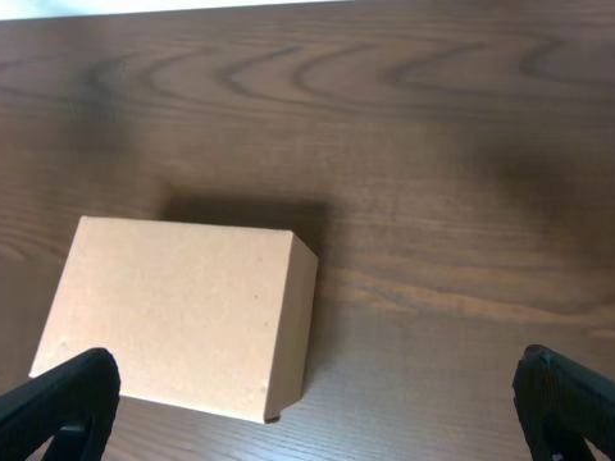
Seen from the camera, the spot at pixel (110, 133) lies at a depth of 51.1 centimetres.
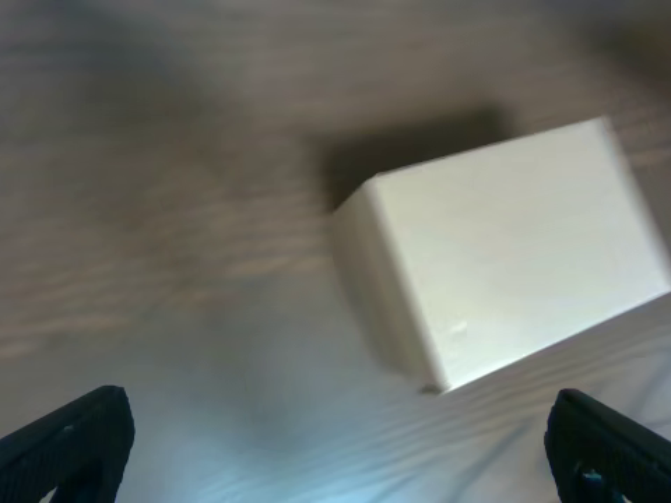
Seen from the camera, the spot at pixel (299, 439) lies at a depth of 34.0 centimetres.
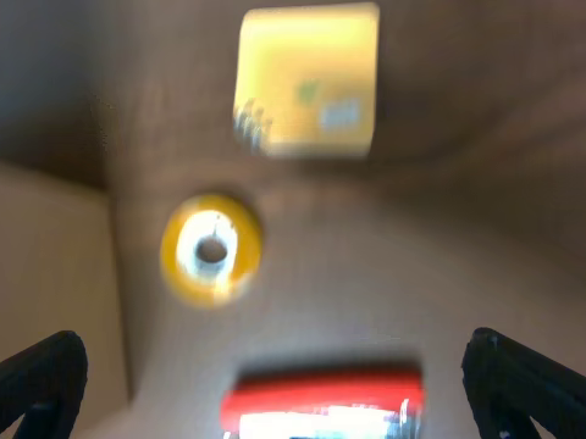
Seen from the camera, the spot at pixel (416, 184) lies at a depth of 21.7 centimetres.
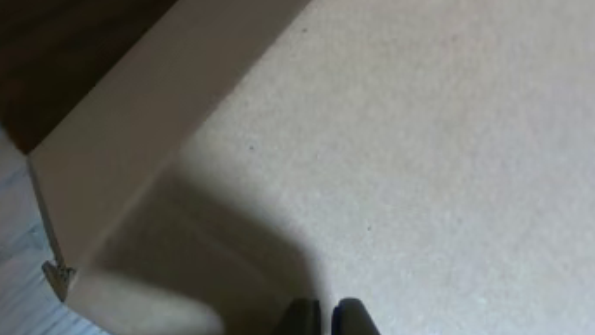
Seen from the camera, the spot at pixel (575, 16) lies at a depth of 12.4 centimetres.
